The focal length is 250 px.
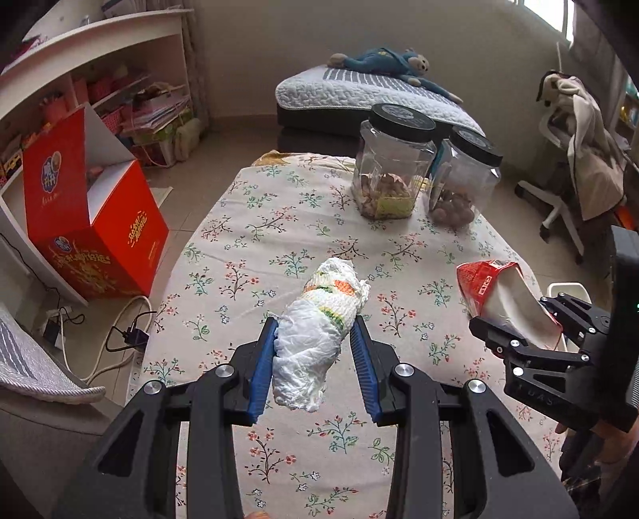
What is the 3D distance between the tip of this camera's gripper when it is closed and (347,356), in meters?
0.143

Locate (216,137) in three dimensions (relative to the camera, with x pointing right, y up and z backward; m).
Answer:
(-0.513, 0.663, -1.095)

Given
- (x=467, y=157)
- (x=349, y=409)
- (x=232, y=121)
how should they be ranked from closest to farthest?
(x=349, y=409) → (x=467, y=157) → (x=232, y=121)

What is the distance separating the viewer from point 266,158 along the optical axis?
0.481 metres

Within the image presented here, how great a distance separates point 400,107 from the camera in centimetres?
29.5

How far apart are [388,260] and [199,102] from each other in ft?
3.970

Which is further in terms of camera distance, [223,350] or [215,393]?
[223,350]

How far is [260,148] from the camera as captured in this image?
1009 millimetres

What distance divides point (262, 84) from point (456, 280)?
3.870 ft

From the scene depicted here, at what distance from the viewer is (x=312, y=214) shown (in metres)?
0.375

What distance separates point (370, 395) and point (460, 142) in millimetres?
357

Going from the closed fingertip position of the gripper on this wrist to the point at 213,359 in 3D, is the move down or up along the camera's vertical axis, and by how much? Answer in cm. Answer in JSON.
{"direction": "down", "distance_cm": 7.1}

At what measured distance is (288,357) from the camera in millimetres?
94

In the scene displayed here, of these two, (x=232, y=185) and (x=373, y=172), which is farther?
(x=232, y=185)

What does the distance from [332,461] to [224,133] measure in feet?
4.546

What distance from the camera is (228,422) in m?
0.060

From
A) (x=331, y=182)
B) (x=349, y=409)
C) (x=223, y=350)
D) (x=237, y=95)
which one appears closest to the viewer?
(x=349, y=409)

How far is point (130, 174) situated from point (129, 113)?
557mm

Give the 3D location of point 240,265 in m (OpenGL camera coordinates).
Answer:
(-0.099, -0.001, -0.320)

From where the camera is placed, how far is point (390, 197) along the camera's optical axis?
34.8 centimetres

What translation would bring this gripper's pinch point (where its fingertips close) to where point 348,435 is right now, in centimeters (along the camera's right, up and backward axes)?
(3.4, -13.6, -7.1)

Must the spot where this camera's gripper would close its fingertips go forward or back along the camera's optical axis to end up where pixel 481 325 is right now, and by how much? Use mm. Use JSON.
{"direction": "forward", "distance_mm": 24}

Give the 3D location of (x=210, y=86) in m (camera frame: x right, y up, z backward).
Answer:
(-0.534, 0.911, -0.931)

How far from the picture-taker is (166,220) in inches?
28.92

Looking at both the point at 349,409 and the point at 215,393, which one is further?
the point at 349,409

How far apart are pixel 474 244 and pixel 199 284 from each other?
433 millimetres

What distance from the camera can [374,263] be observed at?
0.330 metres
